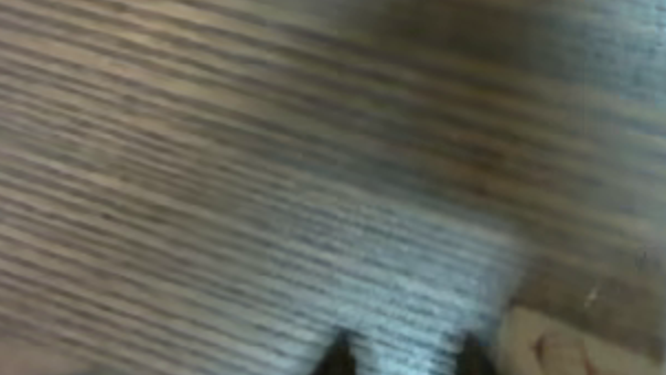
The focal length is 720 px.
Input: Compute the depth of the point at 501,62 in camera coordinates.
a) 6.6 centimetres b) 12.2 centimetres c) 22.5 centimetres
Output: b)
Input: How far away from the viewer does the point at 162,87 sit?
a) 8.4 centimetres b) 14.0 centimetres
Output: b)
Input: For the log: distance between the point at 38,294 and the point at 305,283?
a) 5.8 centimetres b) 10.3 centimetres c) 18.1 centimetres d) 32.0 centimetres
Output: a)
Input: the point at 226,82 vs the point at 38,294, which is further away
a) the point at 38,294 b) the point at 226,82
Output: a)
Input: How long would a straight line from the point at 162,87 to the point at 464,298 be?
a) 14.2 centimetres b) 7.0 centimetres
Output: b)
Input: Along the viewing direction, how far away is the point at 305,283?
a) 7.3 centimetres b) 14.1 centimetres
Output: b)
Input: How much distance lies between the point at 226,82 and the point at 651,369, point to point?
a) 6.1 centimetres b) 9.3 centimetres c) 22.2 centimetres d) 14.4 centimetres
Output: b)
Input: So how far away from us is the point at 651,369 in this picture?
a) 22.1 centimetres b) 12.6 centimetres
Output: b)
